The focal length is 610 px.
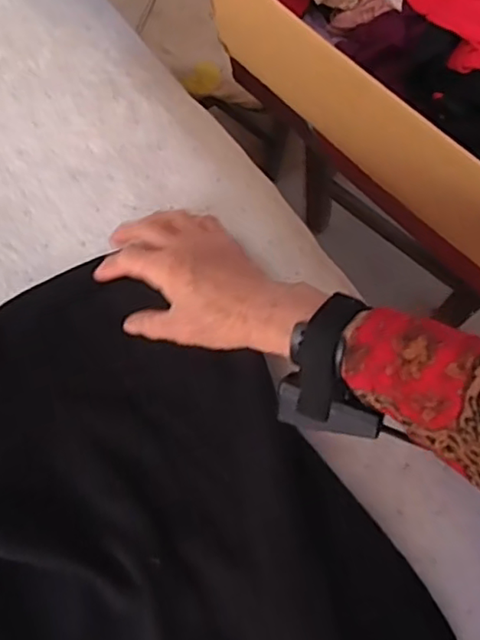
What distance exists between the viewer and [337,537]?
0.490 m

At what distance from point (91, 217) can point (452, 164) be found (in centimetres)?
31.5

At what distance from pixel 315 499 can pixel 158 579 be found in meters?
0.121

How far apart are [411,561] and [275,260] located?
242 mm

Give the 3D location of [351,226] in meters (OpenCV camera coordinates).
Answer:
(0.208, -0.181, 1.110)

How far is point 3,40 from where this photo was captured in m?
0.571

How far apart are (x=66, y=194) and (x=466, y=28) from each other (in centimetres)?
39.0

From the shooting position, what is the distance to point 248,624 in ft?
1.577

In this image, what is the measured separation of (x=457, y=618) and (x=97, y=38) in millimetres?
587

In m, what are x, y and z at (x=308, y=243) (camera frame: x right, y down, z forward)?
(0.065, -0.077, 0.569)

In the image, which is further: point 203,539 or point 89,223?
point 89,223

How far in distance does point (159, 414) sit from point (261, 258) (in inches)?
5.85

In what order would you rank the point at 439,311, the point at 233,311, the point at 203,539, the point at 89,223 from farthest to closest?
1. the point at 439,311
2. the point at 89,223
3. the point at 203,539
4. the point at 233,311

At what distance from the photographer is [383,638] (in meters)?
0.476

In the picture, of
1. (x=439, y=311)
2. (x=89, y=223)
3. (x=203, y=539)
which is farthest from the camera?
(x=439, y=311)

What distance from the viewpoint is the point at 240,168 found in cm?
58.3

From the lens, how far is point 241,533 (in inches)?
19.28

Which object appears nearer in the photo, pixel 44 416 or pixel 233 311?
pixel 233 311

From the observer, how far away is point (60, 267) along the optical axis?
1.778 ft

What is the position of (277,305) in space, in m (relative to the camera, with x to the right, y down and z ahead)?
(0.025, -0.014, 0.409)

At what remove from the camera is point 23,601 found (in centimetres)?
47.1

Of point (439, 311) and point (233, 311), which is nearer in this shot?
point (233, 311)

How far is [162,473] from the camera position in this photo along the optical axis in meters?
0.500
